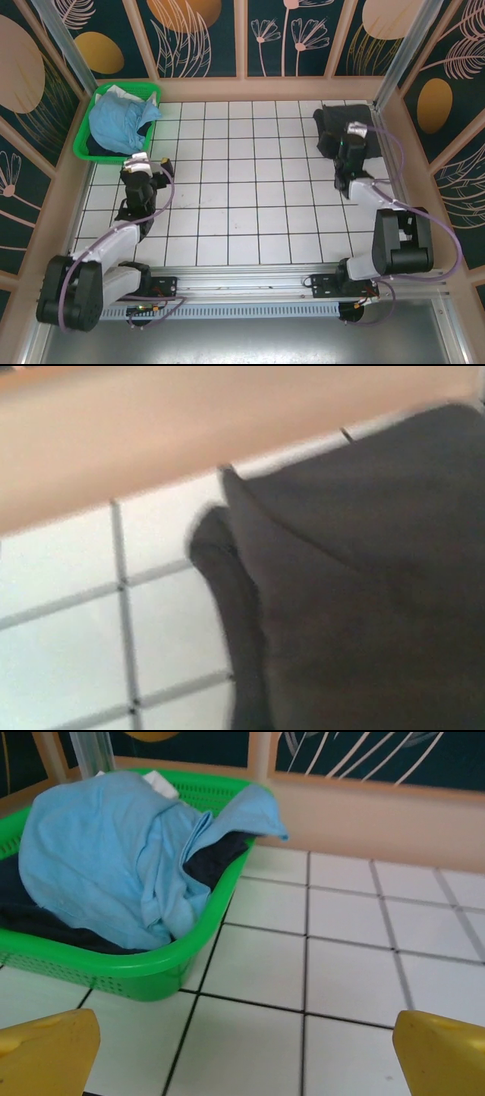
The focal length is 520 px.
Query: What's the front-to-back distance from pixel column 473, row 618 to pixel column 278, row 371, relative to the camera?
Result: 6.5 in
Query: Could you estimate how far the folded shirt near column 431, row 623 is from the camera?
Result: 10.0 in
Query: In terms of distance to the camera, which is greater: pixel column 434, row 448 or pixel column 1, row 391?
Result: Pixel column 1, row 391
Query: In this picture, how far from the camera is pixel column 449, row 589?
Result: 10.4 in
